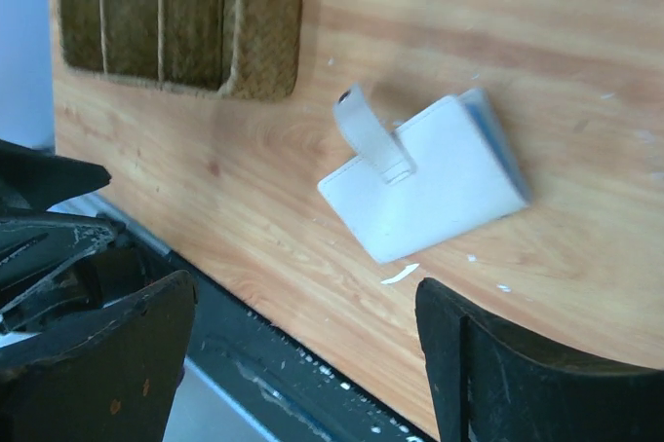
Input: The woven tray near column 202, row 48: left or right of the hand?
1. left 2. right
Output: 1
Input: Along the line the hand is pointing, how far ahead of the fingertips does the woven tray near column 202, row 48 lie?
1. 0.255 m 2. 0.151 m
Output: 1
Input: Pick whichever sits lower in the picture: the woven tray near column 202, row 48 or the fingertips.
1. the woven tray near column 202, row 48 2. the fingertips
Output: 2
